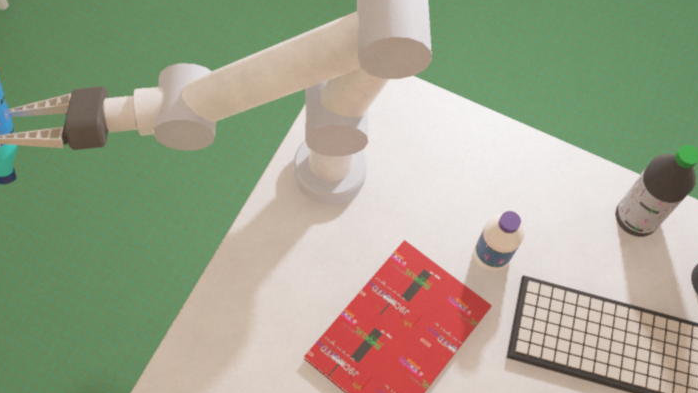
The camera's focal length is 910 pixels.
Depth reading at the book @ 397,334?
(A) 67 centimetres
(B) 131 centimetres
B
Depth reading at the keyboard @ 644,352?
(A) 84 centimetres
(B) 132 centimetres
B
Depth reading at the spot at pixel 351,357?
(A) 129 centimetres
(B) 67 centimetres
A
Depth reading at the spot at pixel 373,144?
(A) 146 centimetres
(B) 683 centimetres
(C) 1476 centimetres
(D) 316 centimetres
A
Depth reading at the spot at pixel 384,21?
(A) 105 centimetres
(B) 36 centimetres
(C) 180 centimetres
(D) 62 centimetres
A
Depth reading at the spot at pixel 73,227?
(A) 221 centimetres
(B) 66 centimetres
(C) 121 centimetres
A
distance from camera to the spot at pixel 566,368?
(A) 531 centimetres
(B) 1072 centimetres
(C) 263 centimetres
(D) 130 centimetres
D
